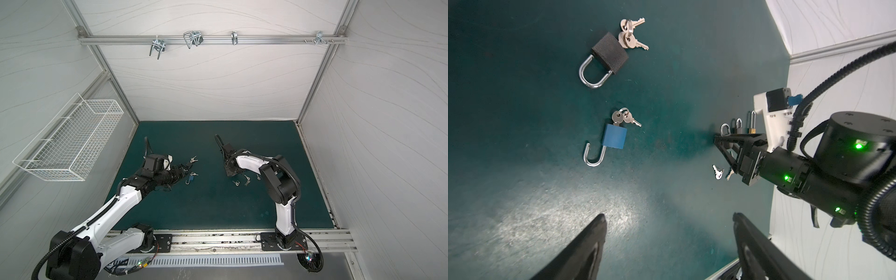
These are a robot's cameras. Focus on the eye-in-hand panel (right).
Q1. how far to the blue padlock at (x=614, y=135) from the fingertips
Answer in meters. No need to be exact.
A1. I estimate 0.12 m.

